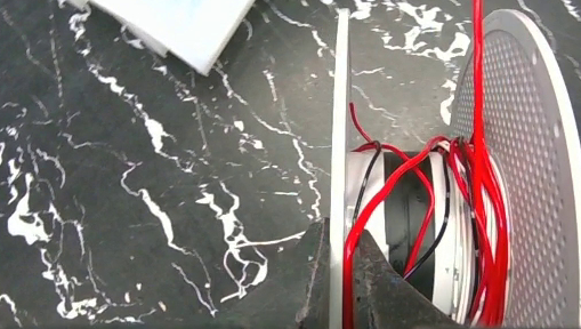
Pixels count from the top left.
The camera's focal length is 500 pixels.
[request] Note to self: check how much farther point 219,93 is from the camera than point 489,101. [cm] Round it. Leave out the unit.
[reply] 22
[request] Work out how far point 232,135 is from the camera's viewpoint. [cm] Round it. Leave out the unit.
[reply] 39
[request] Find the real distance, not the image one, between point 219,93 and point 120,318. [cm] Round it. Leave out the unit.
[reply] 19
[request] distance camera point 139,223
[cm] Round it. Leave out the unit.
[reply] 39
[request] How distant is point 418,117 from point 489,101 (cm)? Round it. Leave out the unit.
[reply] 18
